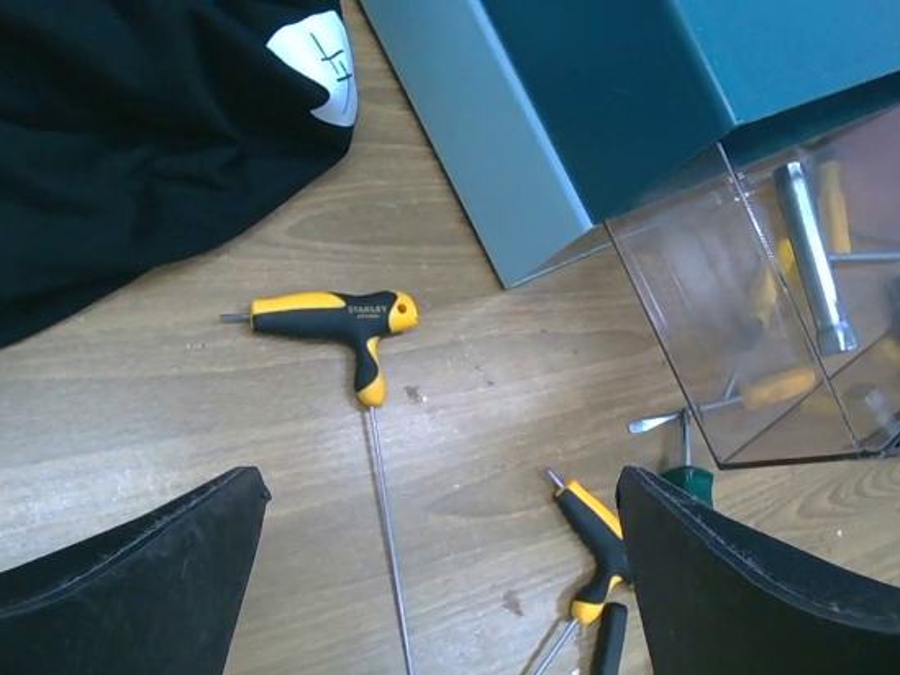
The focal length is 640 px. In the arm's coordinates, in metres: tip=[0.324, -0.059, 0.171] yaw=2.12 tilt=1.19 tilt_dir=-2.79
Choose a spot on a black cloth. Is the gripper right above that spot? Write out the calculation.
Black cloth: pixel (118, 135)
Where the gripper would land: (301, 527)
Offset right in the picture ≈ -0.090 m
Offset up in the picture ≈ 0.149 m
Picture right, in the arm's axes = (cos(yaw), sin(yaw)) = (cos(2.12), sin(2.12)) = (-0.522, 0.853)
Picture up, in the arm's axes = (-sin(yaw), cos(yaw)) = (-0.853, -0.522)
Move = offset right × picture right + offset up × picture up = -0.090 × (-0.522, 0.853) + 0.149 × (-0.853, -0.522) = (-0.080, -0.155) m
Goal = tip + move = (0.324, -0.059) + (-0.080, -0.155) = (0.244, -0.214) m
Distance to move = √((-0.080)² + (-0.155)²) = 0.174 m
Lined up (within 0.02 m)? 0.174 ≥ 0.02, so no
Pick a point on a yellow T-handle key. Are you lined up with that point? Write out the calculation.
Yellow T-handle key: pixel (354, 320)
Where the gripper would land: (301, 527)
Offset right in the picture ≈ 0.015 m
Offset up in the picture ≈ 0.094 m
Picture right, in the arm's axes = (cos(yaw), sin(yaw)) = (cos(2.12), sin(2.12)) = (-0.522, 0.853)
Picture up, in the arm's axes = (-sin(yaw), cos(yaw)) = (-0.853, -0.522)
Move = offset right × picture right + offset up × picture up = 0.015 × (-0.522, 0.853) + 0.094 × (-0.853, -0.522) = (-0.088, -0.036) m
Goal = tip + move = (0.324, -0.059) + (-0.088, -0.036) = (0.236, -0.095) m
Distance to move = √((-0.088)² + (-0.036)²) = 0.095 m
Lined up (within 0.02 m)? 0.095 ≥ 0.02, so no
